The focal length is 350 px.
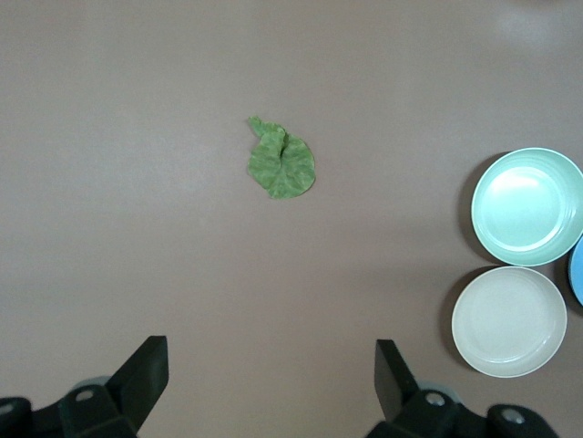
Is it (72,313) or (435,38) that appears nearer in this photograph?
(435,38)

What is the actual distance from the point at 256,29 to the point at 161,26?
158 mm

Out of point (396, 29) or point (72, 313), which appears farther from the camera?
point (72, 313)

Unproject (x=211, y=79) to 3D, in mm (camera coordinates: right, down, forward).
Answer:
(-138, -239, 589)

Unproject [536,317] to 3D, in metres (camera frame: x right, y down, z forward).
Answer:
(0.429, 0.167, 0.619)

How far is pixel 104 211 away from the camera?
1.997ft

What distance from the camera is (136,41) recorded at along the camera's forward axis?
1.914 ft

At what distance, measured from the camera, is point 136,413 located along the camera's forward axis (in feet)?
0.403

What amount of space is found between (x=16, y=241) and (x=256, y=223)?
422mm

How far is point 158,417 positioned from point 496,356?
623 millimetres

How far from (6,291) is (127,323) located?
21.9cm

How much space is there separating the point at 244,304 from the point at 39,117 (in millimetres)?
473

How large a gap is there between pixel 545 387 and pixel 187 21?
2.946 ft

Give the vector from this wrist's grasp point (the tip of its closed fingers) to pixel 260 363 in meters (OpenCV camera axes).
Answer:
(-0.051, 0.191, 0.470)

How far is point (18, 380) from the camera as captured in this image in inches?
25.02

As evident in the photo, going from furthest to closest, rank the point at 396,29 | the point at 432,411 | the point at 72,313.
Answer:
the point at 72,313 → the point at 396,29 → the point at 432,411

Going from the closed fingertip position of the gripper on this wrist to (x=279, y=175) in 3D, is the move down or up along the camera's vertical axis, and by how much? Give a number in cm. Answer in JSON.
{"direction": "up", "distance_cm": 14.2}

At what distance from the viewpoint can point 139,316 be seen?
0.626 meters

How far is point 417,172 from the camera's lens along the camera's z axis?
60.4 centimetres

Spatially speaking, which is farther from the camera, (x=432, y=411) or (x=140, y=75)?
(x=140, y=75)

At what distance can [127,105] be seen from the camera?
23.33 inches

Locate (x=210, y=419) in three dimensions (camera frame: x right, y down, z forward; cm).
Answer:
(-15.3, 36.0, 64.3)

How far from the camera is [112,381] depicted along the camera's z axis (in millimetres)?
117

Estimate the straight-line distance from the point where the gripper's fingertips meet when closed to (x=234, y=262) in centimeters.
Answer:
46.3

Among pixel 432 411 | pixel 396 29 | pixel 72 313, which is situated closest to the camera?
pixel 432 411

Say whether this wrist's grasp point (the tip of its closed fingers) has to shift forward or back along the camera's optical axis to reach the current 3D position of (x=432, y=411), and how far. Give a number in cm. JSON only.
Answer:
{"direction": "back", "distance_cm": 6.4}

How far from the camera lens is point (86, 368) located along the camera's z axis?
634 mm
